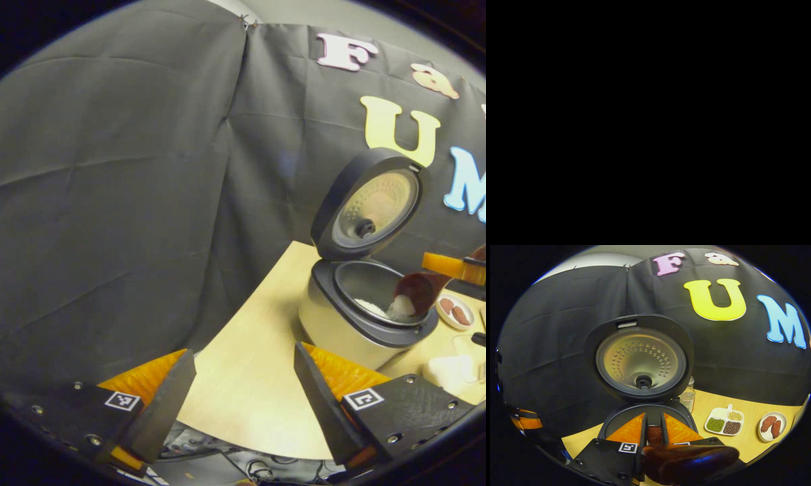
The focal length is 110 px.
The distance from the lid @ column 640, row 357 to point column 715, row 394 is 53.4 centimeters.
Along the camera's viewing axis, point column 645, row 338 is 18.1 centimeters out.
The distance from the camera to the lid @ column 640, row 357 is 21.6 centimeters.
